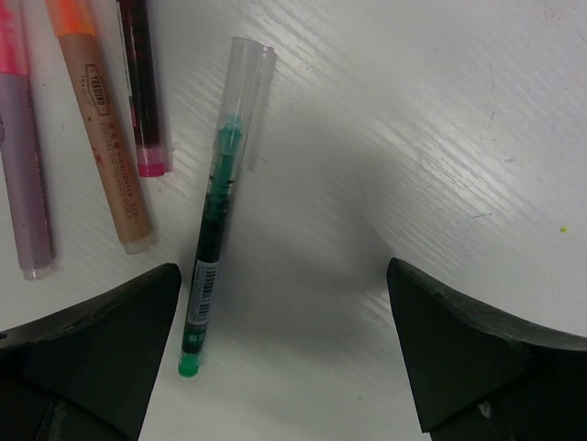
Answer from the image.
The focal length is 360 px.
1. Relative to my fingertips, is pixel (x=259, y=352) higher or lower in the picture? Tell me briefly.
Pixel (x=259, y=352) is lower in the picture.
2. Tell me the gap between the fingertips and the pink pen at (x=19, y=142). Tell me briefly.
0.110m, roughly.
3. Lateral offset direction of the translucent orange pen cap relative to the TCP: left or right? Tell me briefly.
I'd say left.
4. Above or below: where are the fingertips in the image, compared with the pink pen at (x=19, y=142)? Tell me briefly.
The fingertips appear below the pink pen at (x=19, y=142) in the image.
